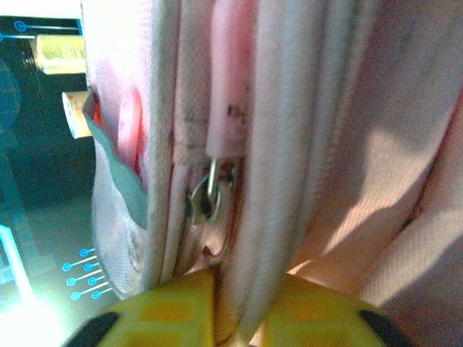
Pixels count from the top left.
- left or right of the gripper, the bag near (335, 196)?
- Right, as far as I can tell.
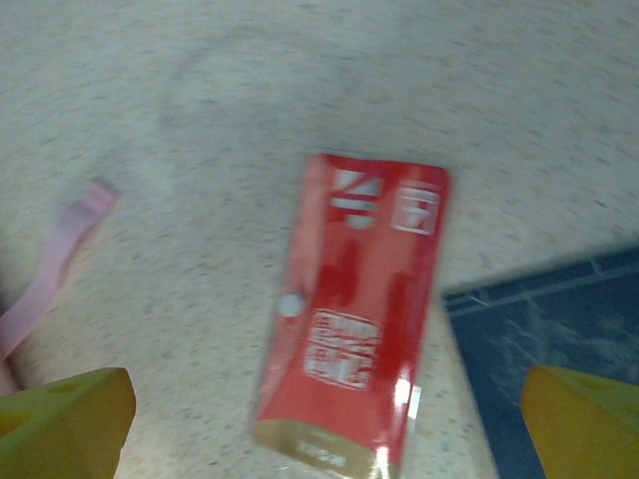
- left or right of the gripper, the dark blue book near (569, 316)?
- Right, as far as I can tell.
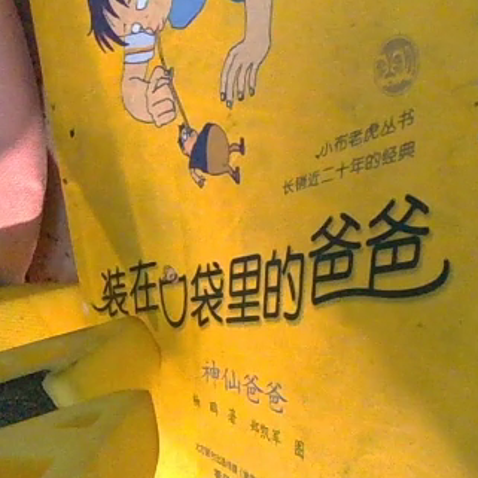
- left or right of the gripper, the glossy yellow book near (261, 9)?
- Left, as far as I can tell.
